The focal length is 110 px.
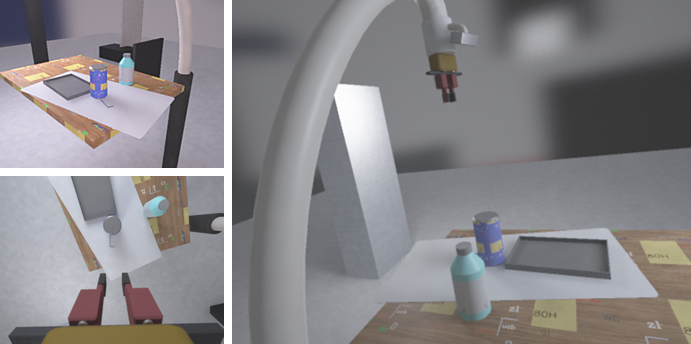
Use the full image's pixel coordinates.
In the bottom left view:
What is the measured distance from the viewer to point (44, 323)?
1.55m

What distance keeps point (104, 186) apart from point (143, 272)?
1.03 meters

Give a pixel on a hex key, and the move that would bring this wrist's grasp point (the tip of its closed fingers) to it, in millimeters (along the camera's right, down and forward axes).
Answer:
(110, 242), offset (-12, -109, 387)

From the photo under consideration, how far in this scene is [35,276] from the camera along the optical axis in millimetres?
1292

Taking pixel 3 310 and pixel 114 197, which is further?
pixel 3 310

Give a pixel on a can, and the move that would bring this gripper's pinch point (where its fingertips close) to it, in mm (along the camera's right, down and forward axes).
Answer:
(112, 225), offset (-1, -143, 248)

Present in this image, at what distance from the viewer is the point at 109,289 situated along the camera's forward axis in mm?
1353

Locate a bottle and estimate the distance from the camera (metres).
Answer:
[156, 207], 0.360 metres

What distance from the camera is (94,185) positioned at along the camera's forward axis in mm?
433

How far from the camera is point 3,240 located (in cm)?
114.3

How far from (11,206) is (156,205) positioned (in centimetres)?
136.0

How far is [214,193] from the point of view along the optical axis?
99.5cm

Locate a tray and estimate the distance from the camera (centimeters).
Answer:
(94, 196), 44.5 centimeters

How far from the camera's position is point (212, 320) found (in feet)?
5.00

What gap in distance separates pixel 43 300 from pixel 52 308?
0.542 ft

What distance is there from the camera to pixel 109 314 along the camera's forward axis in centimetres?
148.7

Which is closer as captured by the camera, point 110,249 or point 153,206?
point 153,206

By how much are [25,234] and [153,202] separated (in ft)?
4.29

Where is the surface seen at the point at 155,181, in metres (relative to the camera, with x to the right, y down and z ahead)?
(0.178, -0.319, 0.431)

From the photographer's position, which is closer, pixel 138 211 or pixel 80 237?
pixel 138 211

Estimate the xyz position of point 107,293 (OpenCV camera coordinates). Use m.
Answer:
(-0.061, 0.438, 1.373)
